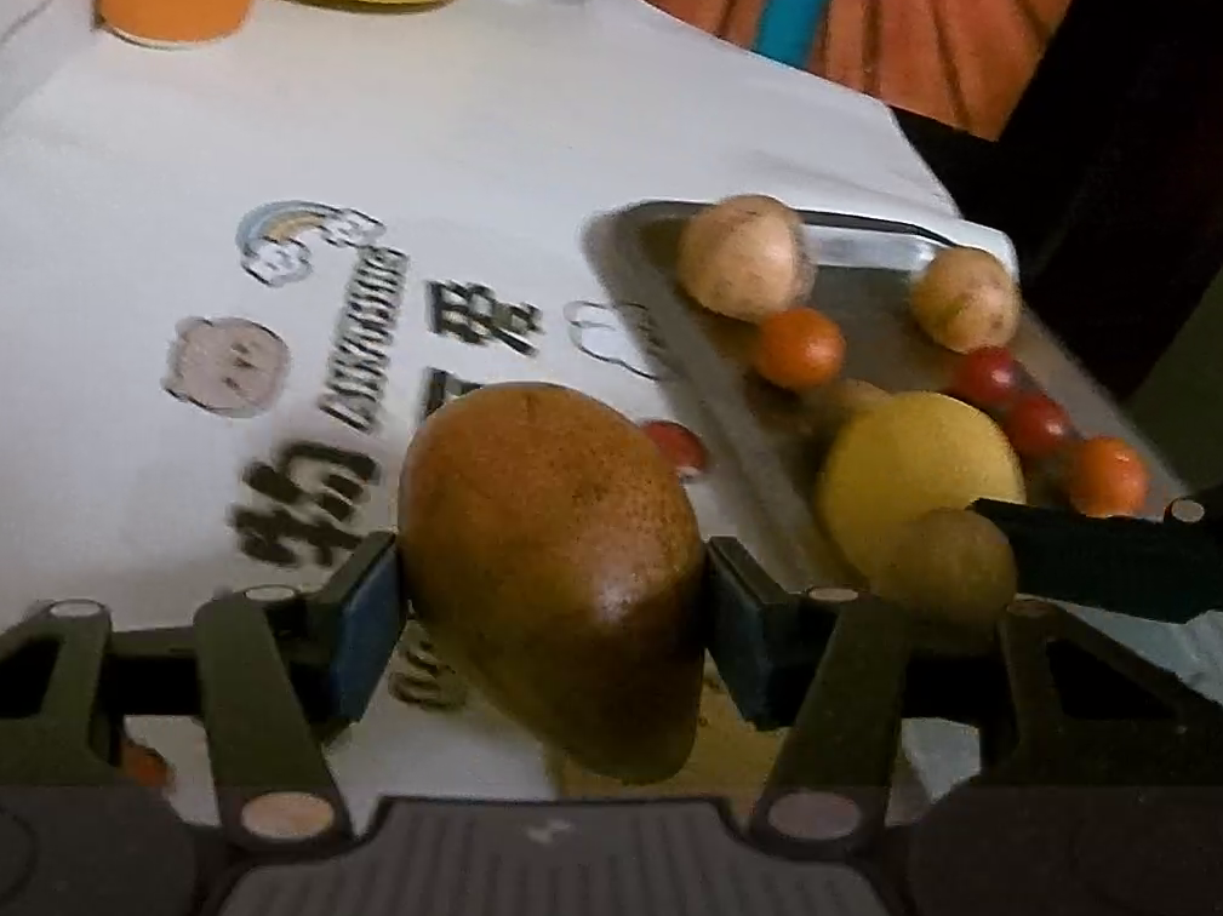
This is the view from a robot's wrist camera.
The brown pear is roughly 46 mm across.
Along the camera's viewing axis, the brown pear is 127 mm out.
